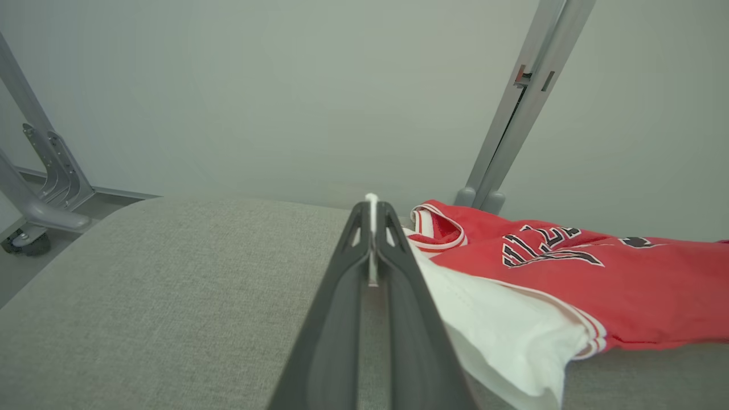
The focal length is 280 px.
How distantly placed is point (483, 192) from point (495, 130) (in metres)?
0.15

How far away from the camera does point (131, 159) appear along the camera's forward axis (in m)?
0.66

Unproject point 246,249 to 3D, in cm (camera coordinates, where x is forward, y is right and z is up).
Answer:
(27.4, -11.6, -5.3)

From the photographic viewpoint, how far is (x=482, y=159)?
57.4 cm

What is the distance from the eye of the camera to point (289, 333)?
0.691ft

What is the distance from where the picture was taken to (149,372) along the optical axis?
0.18 metres

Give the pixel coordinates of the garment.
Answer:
(569,274)

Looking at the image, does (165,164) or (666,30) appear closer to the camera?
(666,30)

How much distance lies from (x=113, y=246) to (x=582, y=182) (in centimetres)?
78.4

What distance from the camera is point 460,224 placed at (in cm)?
32.9

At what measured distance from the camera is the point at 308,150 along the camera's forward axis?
0.60 meters

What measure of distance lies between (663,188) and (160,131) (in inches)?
43.27

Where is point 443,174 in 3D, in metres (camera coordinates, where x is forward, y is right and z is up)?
(0.602, 0.173, 0.046)

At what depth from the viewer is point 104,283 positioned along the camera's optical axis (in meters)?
0.23

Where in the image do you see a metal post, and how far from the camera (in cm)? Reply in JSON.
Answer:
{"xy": [524, 103], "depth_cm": 49.5}

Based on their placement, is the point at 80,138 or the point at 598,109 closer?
the point at 598,109

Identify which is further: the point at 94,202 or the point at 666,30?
the point at 94,202

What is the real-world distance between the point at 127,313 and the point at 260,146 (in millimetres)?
438

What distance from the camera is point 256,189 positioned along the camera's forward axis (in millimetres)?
676
